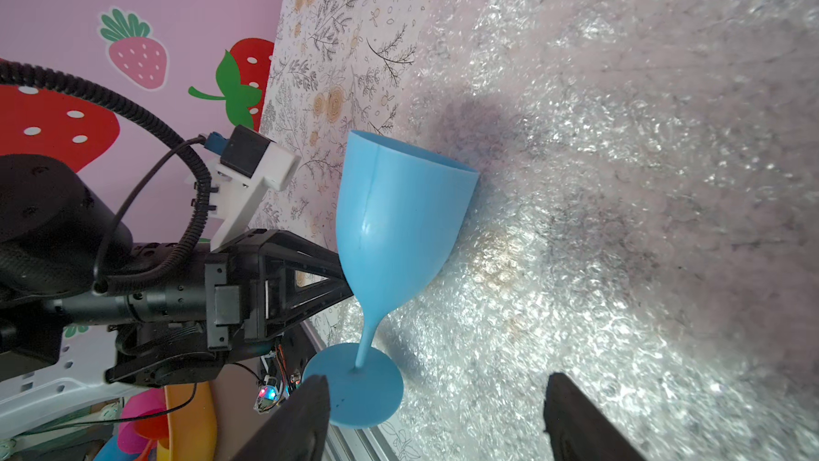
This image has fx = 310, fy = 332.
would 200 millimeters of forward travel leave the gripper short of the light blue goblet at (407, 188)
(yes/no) No.
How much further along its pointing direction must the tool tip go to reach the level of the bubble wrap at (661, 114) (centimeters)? 8.8 centimeters along the approach axis.
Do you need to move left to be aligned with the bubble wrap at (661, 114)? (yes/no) No.
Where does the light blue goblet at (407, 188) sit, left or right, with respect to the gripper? For the light blue goblet at (407, 188), it's left.
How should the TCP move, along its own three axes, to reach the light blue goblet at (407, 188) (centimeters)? You'd move 1.5 centimeters to the left, 3.1 centimeters up and 8.4 centimeters forward.
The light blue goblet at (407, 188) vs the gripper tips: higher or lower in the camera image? In the camera image, the light blue goblet at (407, 188) appears higher than the gripper tips.
